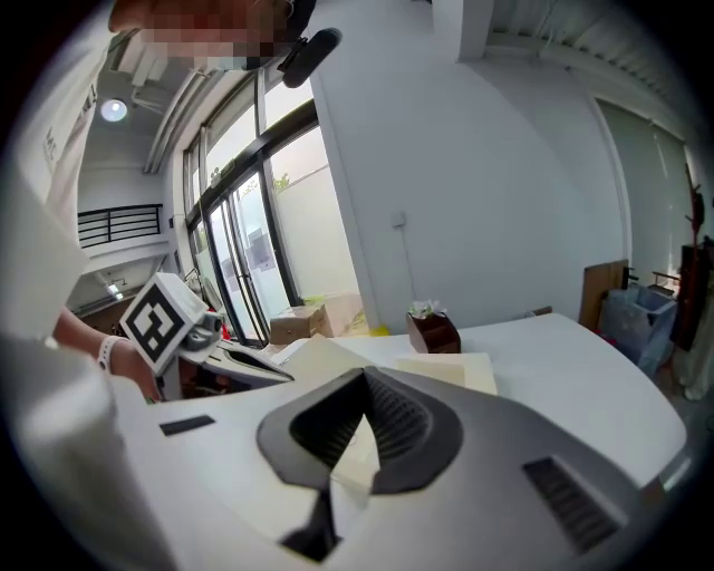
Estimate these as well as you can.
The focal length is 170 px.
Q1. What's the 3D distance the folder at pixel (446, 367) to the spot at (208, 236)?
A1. Roughly 3202 mm.

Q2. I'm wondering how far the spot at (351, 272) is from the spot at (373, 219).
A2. Roughly 527 mm.

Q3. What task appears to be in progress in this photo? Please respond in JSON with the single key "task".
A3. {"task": "handling paper items on a table with grippers"}

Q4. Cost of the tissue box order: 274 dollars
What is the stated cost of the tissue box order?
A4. The stated cost of the tissue box order is 274 dollars.

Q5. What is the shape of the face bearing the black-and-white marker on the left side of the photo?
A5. The face bearing the marker is square.

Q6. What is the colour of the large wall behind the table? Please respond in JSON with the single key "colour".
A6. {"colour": "white"}

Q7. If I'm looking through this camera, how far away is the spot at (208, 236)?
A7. Roughly 2032 mm.

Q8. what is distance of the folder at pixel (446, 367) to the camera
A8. Roughly 336 mm.

